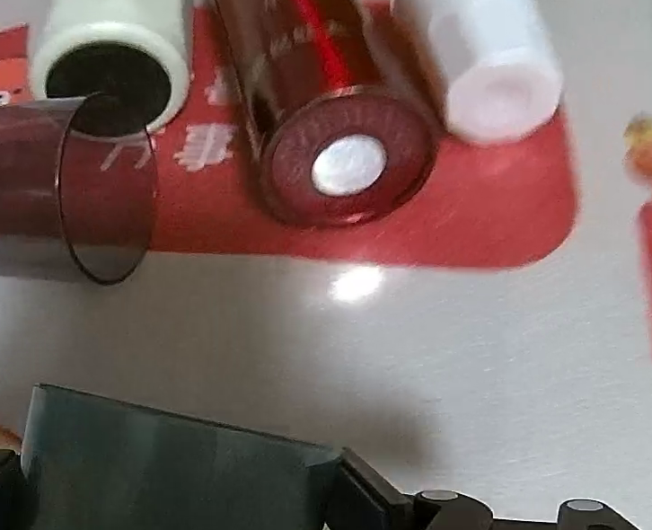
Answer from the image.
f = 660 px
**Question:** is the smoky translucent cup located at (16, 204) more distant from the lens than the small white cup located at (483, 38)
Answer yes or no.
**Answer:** no

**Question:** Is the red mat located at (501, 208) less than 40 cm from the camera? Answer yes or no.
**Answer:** yes

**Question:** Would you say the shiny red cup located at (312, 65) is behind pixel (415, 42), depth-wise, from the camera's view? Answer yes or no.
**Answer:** no

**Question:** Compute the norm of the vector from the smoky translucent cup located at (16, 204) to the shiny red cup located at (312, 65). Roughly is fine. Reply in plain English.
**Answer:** Measured point to point, the smoky translucent cup located at (16, 204) and the shiny red cup located at (312, 65) are 11 cm apart.

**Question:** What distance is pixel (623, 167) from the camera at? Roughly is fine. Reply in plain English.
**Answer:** The depth of pixel (623, 167) is 26 cm.

